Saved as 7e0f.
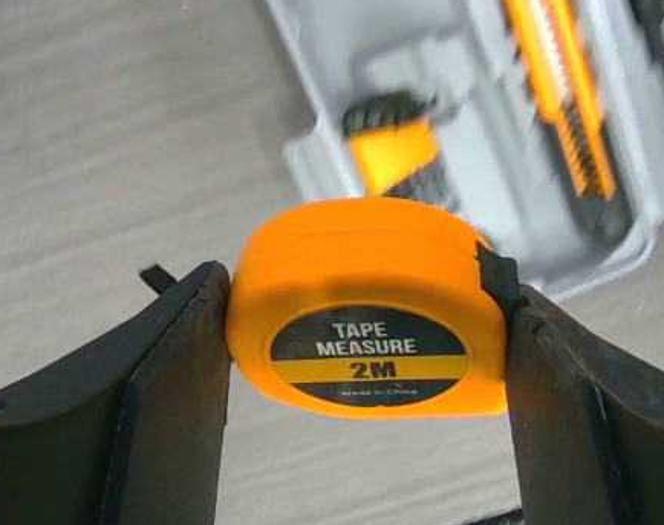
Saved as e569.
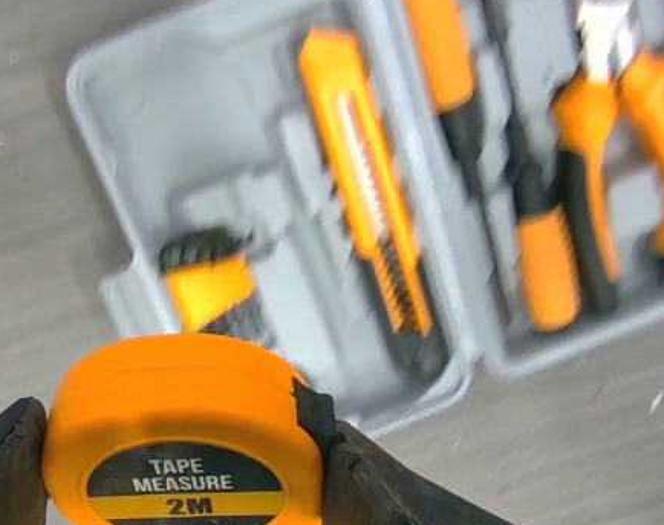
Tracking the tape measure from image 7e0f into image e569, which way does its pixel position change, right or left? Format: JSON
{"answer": "left"}

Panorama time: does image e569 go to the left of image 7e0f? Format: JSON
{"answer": "no"}

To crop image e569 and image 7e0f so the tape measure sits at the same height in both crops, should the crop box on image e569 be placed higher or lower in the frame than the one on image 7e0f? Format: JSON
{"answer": "lower"}

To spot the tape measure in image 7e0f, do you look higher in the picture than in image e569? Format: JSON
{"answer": "yes"}

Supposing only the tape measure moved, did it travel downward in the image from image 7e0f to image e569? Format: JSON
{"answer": "yes"}

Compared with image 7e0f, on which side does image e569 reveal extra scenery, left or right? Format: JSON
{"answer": "right"}

